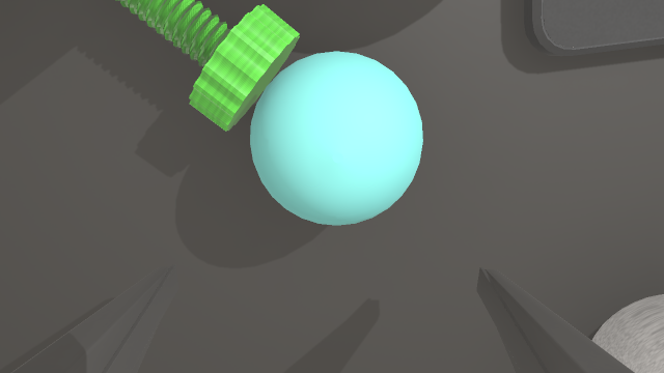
<question>How much distance separates the camera from the surface at (350, 259)?
Options: 13.3 cm | 2.8 cm | 6.2 cm | 1.3 cm</question>
<answer>13.3 cm</answer>
<question>How far is the surface at (459, 173) from me, looking through this camera?
Options: 23.8 cm | 12.6 cm</question>
<answer>12.6 cm</answer>
<question>What is the depth value of the surface at (482, 222)?
Options: 45.4 cm | 24.3 cm | 13.0 cm</question>
<answer>13.0 cm</answer>
<question>Is the ball located at (336, 138) or the surface at (131, 205) the nearer one?
Options: the surface at (131, 205) | the ball located at (336, 138)</question>
<answer>the ball located at (336, 138)</answer>
<question>From where this photo was taken, how far away is the surface at (451, 324)?
Options: 14.0 cm | 27.5 cm</question>
<answer>14.0 cm</answer>
<question>Is the surface at (500, 88) out past 8 cm from the camera?
Options: No | Yes</question>
<answer>Yes</answer>
<question>How far is the ball located at (336, 138) from the surface at (350, 259)?
Options: 5.9 cm | 10.4 cm</question>
<answer>5.9 cm</answer>
